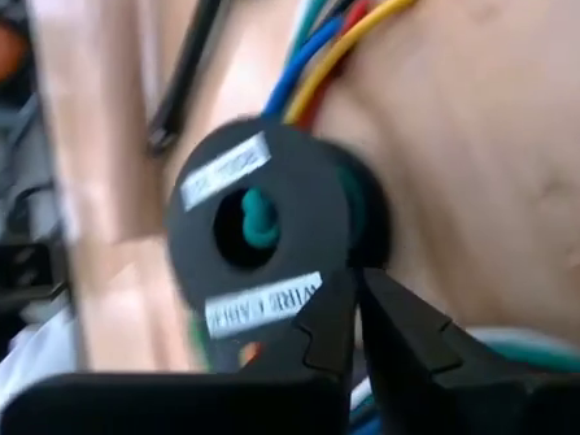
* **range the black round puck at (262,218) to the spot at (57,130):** 0.303 m.
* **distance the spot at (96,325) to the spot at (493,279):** 0.275 m.
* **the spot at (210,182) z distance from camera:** 0.131 m.
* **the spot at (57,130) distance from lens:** 0.354 m.
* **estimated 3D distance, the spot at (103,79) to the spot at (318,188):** 0.170 m.
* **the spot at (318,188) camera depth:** 0.108 m.
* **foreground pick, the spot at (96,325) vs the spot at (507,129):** The spot at (507,129).
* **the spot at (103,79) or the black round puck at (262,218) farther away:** The spot at (103,79).
